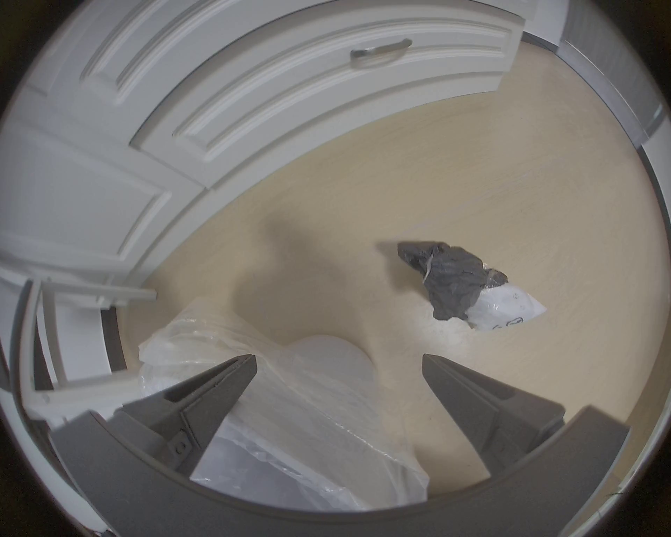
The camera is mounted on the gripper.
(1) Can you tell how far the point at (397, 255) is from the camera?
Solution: 0.29 m.
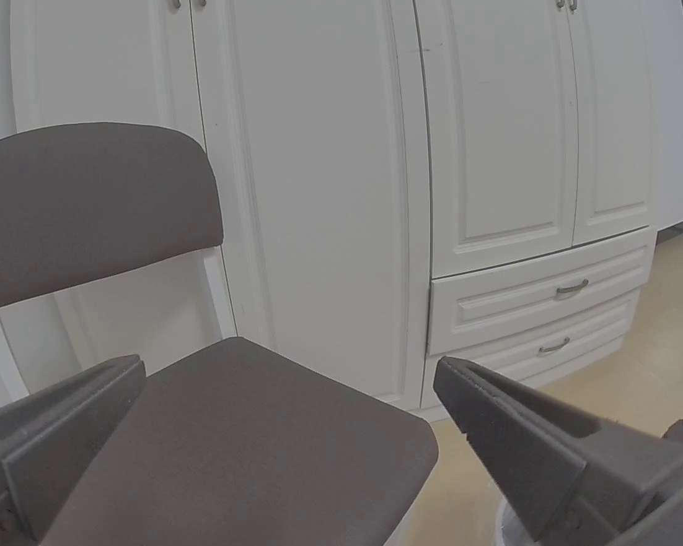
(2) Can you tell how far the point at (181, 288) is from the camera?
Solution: 0.57 m.
